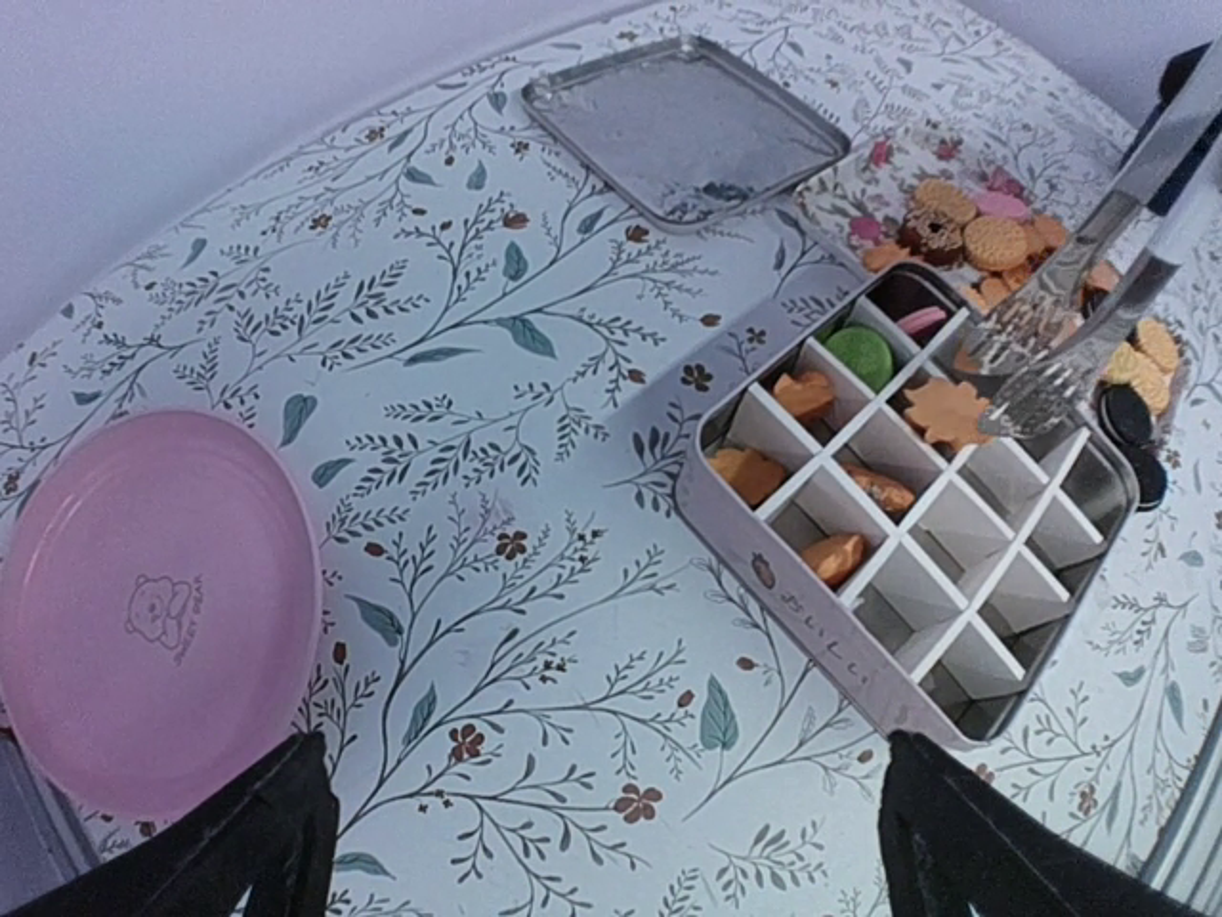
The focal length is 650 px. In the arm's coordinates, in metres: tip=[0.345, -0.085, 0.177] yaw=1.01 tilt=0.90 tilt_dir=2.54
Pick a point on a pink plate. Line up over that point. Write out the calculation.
Pink plate: pixel (163, 587)
Going straight down, the gripper lands at: (584, 758)
Gap right in the image ≈ -0.208 m
Gap up in the image ≈ 0.060 m
Image right, in the arm's axes = (cos(yaw), sin(yaw)) = (cos(1.01), sin(1.01)) = (0.532, 0.847)
Image up, in the arm's axes = (-sin(yaw), cos(yaw)) = (-0.847, 0.532)
Move = gap right * image right + gap up * image up = -0.208 * (0.532, 0.847) + 0.060 * (-0.847, 0.532) = (-0.161, -0.144) m
Goal = tip + move = (0.345, -0.085) + (-0.161, -0.144) = (0.184, -0.229) m
Distance to move = sqrt((-0.161)^2 + (-0.144)^2) = 0.216 m
Lined up before the move (within 0.02 m)? 0.216 >= 0.02, so no
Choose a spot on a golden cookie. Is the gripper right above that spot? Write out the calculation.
Golden cookie: pixel (995, 239)
Going straight down, the gripper lands at: (584, 758)
Gap right in the image ≈ 0.271 m
Gap up in the image ≈ 0.296 m
Image right, in the arm's axes = (cos(yaw), sin(yaw)) = (cos(1.01), sin(1.01)) = (0.532, 0.847)
Image up, in the arm's axes = (-sin(yaw), cos(yaw)) = (-0.847, 0.532)
Move = gap right * image right + gap up * image up = 0.271 * (0.532, 0.847) + 0.296 * (-0.847, 0.532) = (-0.107, 0.387) m
Goal = tip + move = (0.345, -0.085) + (-0.107, 0.387) = (0.238, 0.302) m
Distance to move = sqrt((-0.107)^2 + 0.387^2) = 0.402 m
Lined up (within 0.02 m)? 0.402 >= 0.02, so no
